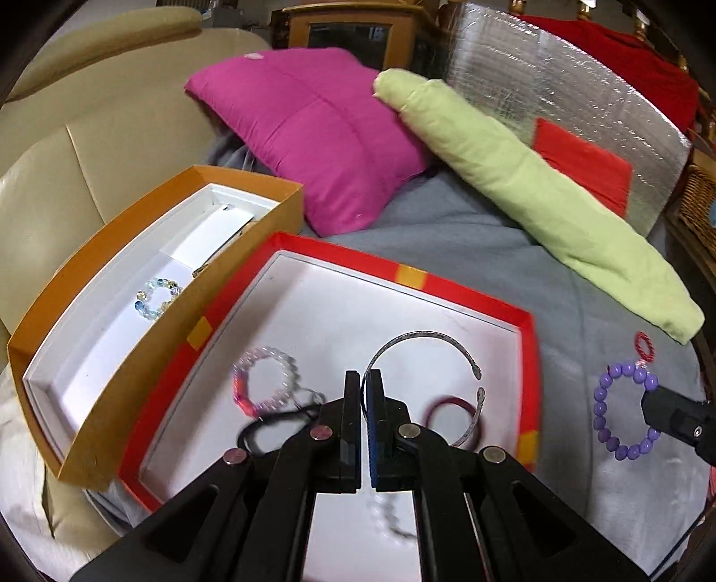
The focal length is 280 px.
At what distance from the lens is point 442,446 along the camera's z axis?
0.233ft

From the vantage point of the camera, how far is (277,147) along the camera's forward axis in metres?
0.288

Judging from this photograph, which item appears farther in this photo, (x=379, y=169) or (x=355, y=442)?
(x=379, y=169)

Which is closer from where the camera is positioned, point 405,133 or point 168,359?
point 168,359

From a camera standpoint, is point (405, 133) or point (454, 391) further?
point (405, 133)

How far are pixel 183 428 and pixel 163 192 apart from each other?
293 millimetres

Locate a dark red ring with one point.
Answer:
(448, 405)

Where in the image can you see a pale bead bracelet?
(157, 298)

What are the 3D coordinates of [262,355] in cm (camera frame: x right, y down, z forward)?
(-7.4, 3.7, 20.4)

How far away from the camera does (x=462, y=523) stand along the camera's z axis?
1.73 inches

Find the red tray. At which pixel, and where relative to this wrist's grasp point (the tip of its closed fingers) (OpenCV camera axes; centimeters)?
(530, 354), offset (14.9, 0.5, 7.0)

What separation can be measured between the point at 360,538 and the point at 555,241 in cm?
45.8

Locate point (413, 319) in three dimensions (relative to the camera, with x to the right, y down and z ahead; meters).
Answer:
(0.049, 0.010, 0.239)

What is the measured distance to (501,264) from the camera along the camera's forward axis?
1.059 feet

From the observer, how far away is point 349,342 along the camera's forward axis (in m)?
0.219

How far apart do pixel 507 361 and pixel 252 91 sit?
443mm

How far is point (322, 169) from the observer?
11.66 inches

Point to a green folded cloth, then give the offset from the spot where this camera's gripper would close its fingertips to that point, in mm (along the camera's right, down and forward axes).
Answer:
[528,188], offset (254, -212, 193)

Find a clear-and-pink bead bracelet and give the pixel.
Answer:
[264, 381]

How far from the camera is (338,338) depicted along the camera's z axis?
220 millimetres

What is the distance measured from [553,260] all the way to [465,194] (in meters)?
0.186

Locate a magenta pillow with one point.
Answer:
(322,130)

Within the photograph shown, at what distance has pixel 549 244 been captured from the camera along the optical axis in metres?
0.361
